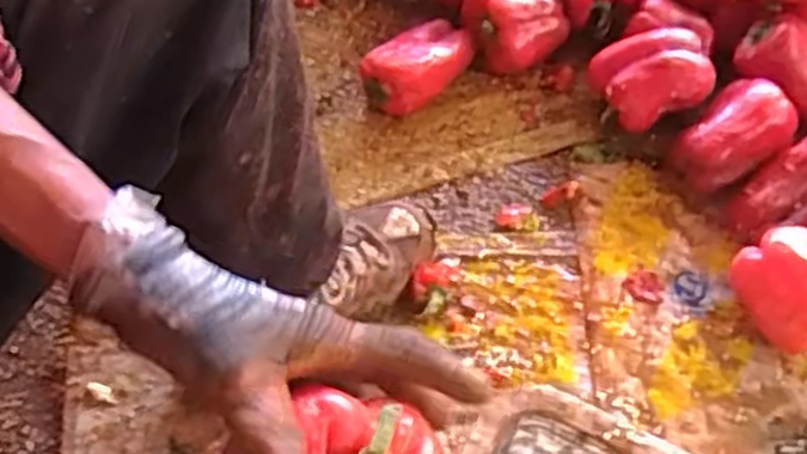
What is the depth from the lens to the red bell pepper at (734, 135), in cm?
92.4
